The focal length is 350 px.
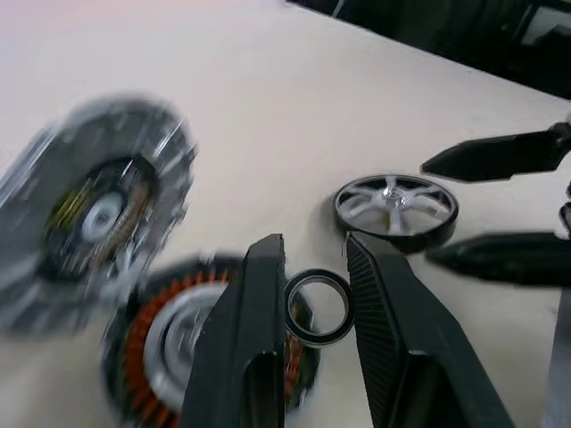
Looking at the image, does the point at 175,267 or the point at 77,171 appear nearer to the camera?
the point at 77,171

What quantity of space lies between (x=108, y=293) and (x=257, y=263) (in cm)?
9.8

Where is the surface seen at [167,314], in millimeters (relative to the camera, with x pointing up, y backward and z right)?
(-45, -160, -54)

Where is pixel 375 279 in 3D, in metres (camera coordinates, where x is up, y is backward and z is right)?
(-0.013, -0.073, 0.019)

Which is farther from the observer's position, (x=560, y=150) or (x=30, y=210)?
(x=560, y=150)

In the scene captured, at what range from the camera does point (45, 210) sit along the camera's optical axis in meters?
0.102

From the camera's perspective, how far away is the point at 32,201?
0.095m

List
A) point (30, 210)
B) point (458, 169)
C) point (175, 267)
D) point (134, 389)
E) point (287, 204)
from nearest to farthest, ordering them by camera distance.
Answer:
point (30, 210)
point (134, 389)
point (175, 267)
point (458, 169)
point (287, 204)

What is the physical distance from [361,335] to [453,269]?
9.7 centimetres

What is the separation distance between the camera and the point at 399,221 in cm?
22.4

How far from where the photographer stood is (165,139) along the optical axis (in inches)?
5.44

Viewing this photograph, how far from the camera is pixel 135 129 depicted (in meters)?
0.122

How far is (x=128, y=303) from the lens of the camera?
15.8cm

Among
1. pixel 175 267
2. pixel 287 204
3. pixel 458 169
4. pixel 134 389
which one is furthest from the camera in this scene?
pixel 287 204

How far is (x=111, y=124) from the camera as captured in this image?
110mm

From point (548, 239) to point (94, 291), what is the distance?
188mm

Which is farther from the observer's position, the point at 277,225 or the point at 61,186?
the point at 277,225

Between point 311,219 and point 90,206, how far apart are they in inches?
6.23

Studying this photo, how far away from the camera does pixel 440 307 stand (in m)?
0.068

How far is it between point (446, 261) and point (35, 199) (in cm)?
15.3

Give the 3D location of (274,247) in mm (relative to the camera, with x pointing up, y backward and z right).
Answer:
(-8, -88, -3)

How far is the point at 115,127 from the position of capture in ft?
0.368

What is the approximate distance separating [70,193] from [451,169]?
20.3 centimetres
